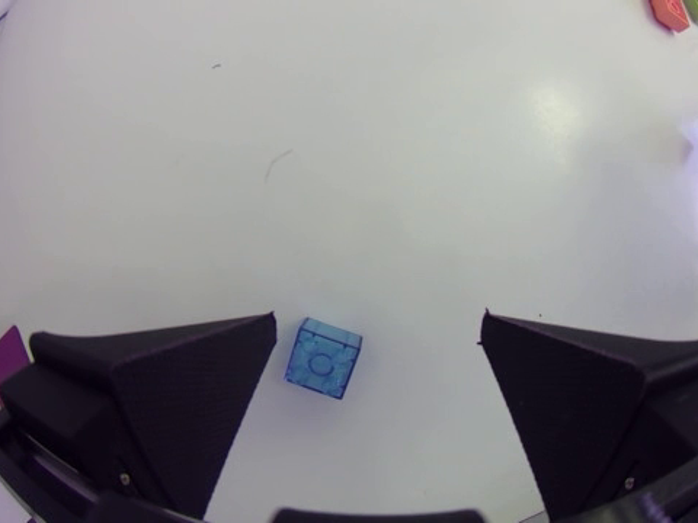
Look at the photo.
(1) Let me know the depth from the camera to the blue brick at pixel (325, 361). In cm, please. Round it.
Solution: Approximately 16cm.
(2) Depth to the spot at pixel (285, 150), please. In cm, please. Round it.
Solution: Approximately 17cm.
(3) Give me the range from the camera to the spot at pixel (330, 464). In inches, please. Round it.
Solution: Approximately 7in.
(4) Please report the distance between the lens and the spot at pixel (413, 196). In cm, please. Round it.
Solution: Approximately 16cm.
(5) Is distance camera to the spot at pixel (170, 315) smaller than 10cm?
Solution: No.
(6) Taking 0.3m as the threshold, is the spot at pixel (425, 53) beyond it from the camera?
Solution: No.
